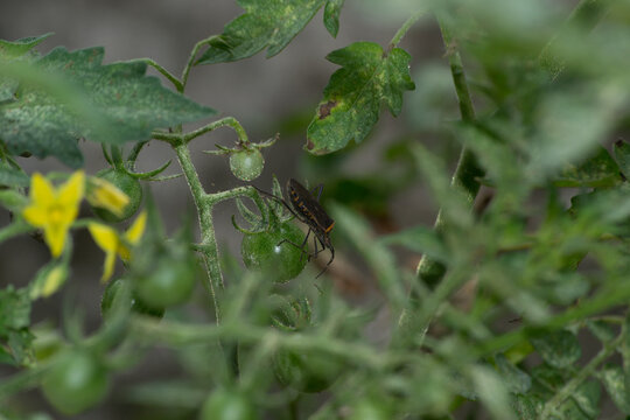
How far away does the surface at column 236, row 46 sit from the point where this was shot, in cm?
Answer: 26.5
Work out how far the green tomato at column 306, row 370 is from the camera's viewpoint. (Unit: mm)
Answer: 216
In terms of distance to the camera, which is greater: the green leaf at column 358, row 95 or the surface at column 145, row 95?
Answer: green leaf at column 358, row 95
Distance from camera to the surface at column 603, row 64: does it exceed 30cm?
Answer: No.
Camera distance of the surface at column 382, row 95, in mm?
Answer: 270
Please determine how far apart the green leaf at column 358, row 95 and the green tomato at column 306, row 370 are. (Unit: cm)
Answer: 8.0
